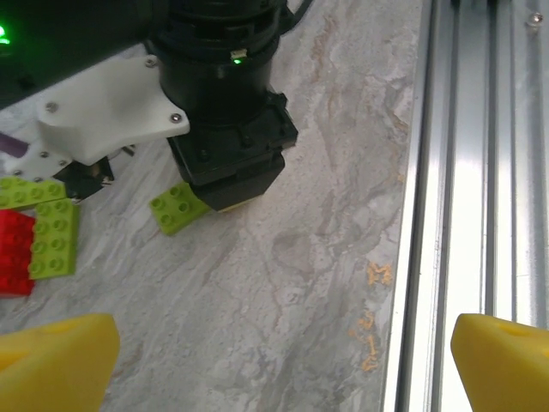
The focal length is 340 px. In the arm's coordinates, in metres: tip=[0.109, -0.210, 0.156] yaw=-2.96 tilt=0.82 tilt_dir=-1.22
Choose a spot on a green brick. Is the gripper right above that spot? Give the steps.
Green brick: at (176, 208)
Going straight down, the gripper lands at: (320, 333)
Error right in the picture ≈ -0.106 m
Error up in the picture ≈ 0.091 m
Picture right, in the arm's axes = (cos(yaw), sin(yaw)) = (cos(-2.96), sin(-2.96)) = (-0.984, -0.181)
Picture up, in the arm's axes = (-sin(yaw), cos(yaw)) = (0.181, -0.984)
Move = error right · picture right + error up · picture up = -0.106 · (-0.984, -0.181) + 0.091 · (0.181, -0.984) = (0.121, -0.070) m
Target = tip + move = (0.109, -0.210) + (0.121, -0.070) = (0.230, -0.280) m
Length of the move = √(0.121² + (-0.070)²) = 0.140 m
Lined up (within 0.02 m)? 0.140 ≥ 0.02, so no
